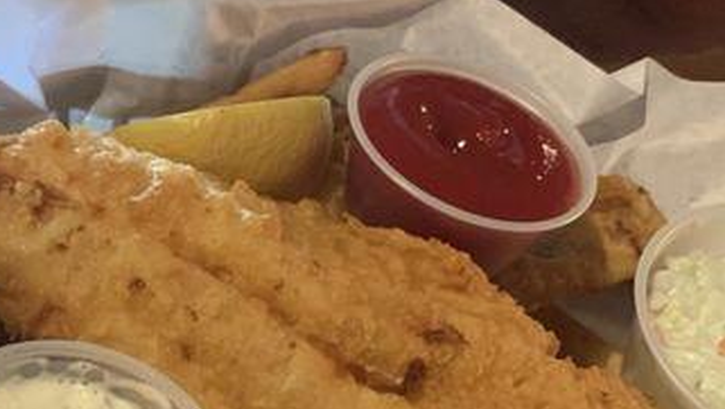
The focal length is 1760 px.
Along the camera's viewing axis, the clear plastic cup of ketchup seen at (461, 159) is forty-two centimetres out.
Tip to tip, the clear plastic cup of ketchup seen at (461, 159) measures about six centimetres.
